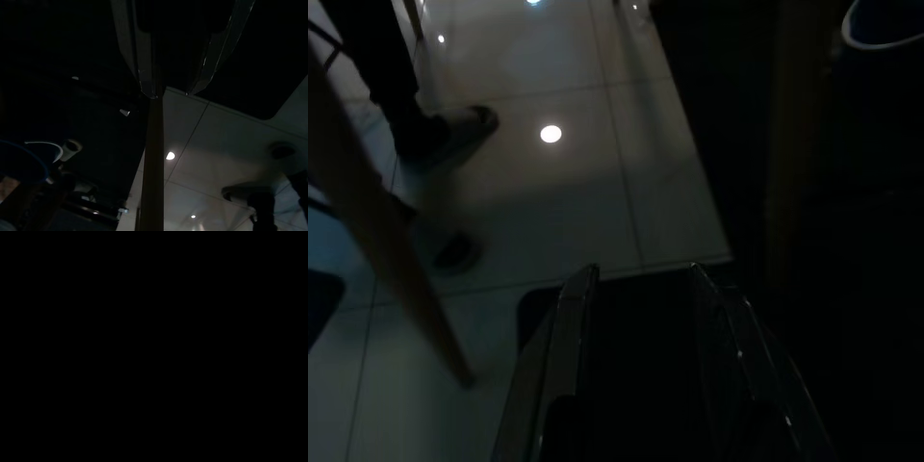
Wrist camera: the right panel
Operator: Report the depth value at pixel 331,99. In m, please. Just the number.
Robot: 0.302
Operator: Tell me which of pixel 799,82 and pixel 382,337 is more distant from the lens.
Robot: pixel 382,337
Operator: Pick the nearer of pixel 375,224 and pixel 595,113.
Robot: pixel 375,224
